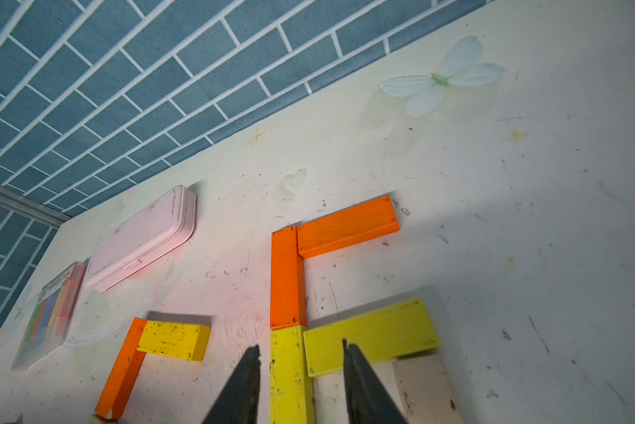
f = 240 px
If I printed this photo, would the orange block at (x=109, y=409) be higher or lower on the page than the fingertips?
lower
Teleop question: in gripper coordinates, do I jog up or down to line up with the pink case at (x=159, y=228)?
down
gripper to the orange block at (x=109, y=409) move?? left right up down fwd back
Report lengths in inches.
left: 7.5 inches / down: 7.3 inches / forward: 2.9 inches
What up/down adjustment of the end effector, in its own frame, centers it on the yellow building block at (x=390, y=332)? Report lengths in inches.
down: 1.9 inches
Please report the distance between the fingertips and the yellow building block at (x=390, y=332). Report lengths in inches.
about 3.7 inches
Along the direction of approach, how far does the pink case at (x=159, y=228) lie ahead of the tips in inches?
about 9.0 inches
